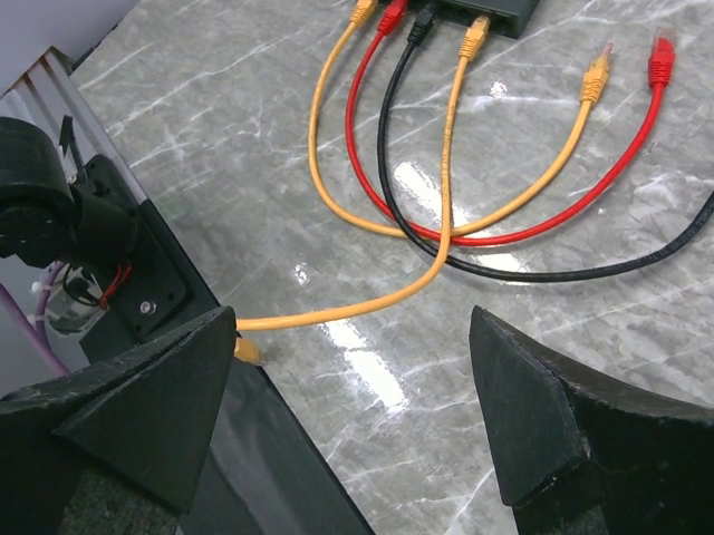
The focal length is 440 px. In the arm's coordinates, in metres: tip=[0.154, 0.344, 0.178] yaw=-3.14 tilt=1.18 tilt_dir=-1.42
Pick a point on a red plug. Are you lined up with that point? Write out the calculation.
Red plug: pixel (663, 56)
Spot straight below the gripper: (439, 355)
Gap right in the image ≈ 0.160 m
Gap up in the image ≈ 0.193 m
Image right, in the arm's axes = (cos(yaw), sin(yaw)) = (cos(-3.14), sin(-3.14)) = (-1.000, -0.002)
Image up, in the arm's axes = (-sin(yaw), cos(yaw)) = (0.002, -1.000)
Move = gap right × image right + gap up × image up = 0.160 × (-1.000, -0.002) + 0.193 × (0.002, -1.000) = (-0.160, -0.193) m
New position = tip + move = (0.154, 0.344) + (-0.160, -0.193) = (-0.006, 0.151) m
Length of the move = √((-0.160)² + (-0.193)²) = 0.251 m
Lined up (within 0.02 m)? 0.251 ≥ 0.02, so no
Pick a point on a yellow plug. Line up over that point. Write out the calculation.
Yellow plug: pixel (596, 77)
Spot straight below the gripper: (439, 355)
Gap right in the image ≈ 0.118 m
Gap up in the image ≈ 0.186 m
Image right, in the arm's axes = (cos(yaw), sin(yaw)) = (cos(-3.14), sin(-3.14)) = (-1.000, -0.002)
Image up, in the arm's axes = (-sin(yaw), cos(yaw)) = (0.002, -1.000)
Move = gap right × image right + gap up × image up = 0.118 × (-1.000, -0.002) + 0.186 × (0.002, -1.000) = (-0.118, -0.186) m
New position = tip + move = (0.154, 0.344) + (-0.118, -0.186) = (0.036, 0.158) m
Length of the move = √((-0.118)² + (-0.186)²) = 0.220 m
Already lined up (within 0.02 m)? 0.220 ≥ 0.02, so no
